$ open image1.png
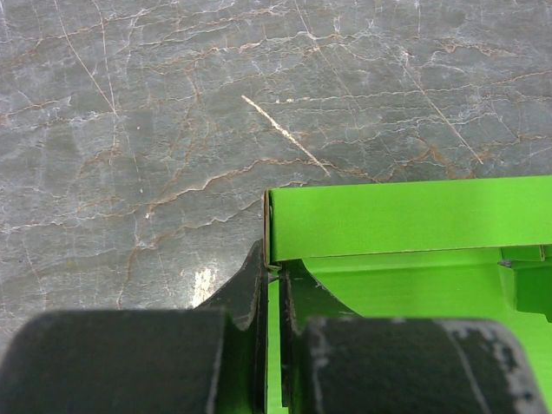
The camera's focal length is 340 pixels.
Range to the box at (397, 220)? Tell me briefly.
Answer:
Estimated at 10.5 cm.
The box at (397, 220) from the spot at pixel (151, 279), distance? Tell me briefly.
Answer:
Close to 13.2 cm.
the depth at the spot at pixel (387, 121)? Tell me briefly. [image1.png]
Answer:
Somewhere near 19.8 cm.
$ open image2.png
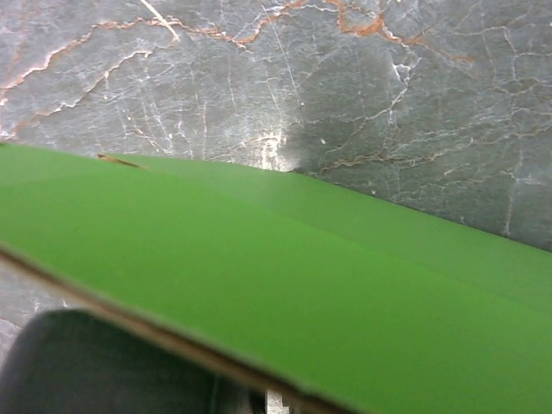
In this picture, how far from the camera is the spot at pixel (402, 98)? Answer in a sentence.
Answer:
The camera is 12.9 cm from the spot at pixel (402, 98).
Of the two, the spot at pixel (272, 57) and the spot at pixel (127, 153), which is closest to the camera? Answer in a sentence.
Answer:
The spot at pixel (272, 57) is in front.
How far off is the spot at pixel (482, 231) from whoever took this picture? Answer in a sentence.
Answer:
I'd say 13.1 cm.
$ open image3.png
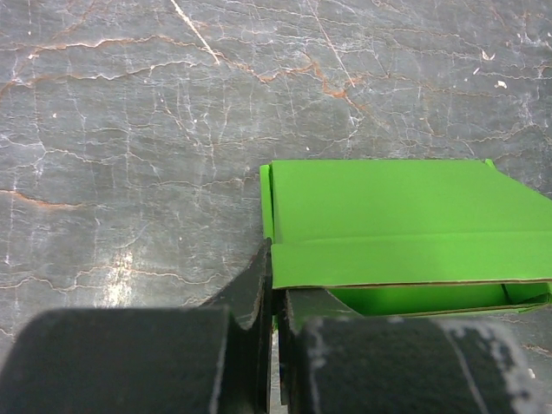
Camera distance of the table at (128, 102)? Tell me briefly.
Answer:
About 19.4 cm.
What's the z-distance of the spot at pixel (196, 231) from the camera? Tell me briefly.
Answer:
Looks like 18.7 cm.
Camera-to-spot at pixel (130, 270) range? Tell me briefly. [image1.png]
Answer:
Approximately 18.0 cm.
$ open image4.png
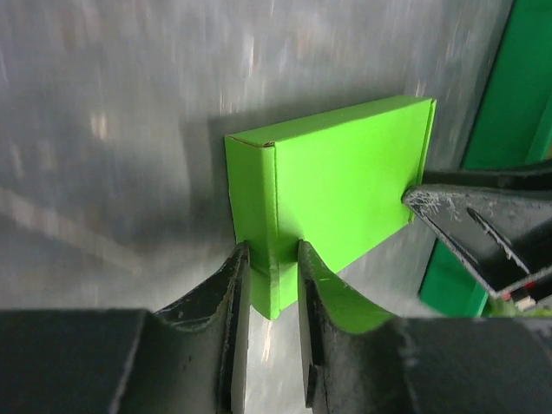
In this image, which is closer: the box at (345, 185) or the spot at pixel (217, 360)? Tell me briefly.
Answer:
Going with the spot at pixel (217, 360).
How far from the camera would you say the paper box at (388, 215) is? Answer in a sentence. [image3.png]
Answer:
Its depth is about 12.9 cm.
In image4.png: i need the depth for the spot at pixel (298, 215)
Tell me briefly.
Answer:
Roughly 13.8 cm.
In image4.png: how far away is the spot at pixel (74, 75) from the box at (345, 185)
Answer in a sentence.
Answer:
It's about 10.9 cm.
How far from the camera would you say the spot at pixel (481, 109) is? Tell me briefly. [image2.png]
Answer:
About 12.3 cm.
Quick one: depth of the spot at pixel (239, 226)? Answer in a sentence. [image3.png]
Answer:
That's 19.2 cm.
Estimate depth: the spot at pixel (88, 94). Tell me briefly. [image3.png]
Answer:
About 19.0 cm from the camera.
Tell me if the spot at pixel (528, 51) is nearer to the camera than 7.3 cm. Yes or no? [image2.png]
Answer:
no
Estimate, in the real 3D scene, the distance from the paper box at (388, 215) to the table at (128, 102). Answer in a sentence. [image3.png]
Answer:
It's about 15.5 cm.
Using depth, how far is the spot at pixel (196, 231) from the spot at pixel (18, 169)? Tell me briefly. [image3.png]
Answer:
Straight line: 9.6 cm.
